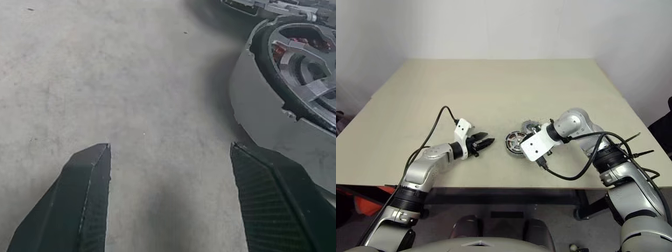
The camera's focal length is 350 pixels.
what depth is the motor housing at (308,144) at That's 13.1 centimetres.
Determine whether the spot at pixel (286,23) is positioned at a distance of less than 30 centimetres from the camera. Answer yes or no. Yes
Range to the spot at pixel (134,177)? Approximately 12.1 centimetres.
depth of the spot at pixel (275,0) Approximately 19.7 centimetres.
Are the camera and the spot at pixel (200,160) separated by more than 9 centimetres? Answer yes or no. Yes
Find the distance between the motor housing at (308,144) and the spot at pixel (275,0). Estimated: 10.2 centimetres.
